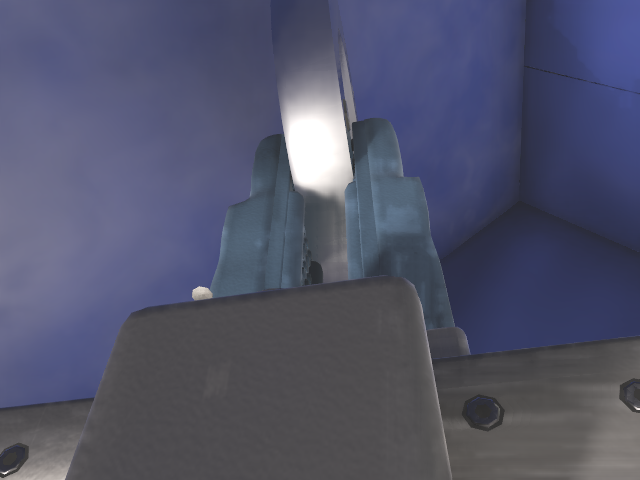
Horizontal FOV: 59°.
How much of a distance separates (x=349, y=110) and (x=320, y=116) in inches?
2.95

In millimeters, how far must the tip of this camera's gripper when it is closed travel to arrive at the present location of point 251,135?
98

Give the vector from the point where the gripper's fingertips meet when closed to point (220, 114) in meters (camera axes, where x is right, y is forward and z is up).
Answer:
(-0.044, 0.075, 0.032)

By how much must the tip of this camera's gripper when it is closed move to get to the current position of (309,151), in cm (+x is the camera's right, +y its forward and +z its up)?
(-0.6, -2.8, 0.1)

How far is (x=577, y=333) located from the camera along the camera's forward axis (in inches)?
12.36

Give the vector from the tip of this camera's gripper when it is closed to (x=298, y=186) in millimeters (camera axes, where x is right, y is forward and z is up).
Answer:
(-8, -25, -7)

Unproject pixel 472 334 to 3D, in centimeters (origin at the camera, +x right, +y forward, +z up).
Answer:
(8.8, 32.7, -5.5)

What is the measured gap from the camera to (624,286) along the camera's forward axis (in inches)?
13.09

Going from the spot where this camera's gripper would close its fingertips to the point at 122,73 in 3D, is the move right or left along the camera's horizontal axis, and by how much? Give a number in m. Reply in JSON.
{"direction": "left", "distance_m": 0.073}

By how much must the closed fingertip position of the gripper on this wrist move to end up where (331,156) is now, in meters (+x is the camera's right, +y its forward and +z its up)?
(-0.001, -0.029, 0.000)

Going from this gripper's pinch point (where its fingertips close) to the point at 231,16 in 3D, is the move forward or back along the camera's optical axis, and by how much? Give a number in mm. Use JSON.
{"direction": "forward", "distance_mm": 60}

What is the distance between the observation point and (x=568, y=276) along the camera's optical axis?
34.7 centimetres

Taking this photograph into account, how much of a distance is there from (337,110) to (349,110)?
7.5 cm

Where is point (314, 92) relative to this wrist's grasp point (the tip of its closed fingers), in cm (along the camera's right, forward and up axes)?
(-0.5, -3.0, 1.4)

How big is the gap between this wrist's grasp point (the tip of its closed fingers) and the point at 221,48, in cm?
9.4

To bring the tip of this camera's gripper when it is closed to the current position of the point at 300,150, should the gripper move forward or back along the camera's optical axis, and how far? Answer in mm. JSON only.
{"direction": "back", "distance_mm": 28}

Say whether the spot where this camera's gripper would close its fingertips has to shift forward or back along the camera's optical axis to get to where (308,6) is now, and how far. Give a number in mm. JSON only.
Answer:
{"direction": "back", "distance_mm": 25}

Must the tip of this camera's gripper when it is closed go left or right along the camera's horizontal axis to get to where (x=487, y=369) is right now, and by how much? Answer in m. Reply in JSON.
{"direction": "right", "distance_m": 0.018}

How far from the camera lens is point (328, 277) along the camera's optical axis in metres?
0.153

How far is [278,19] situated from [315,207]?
0.045m
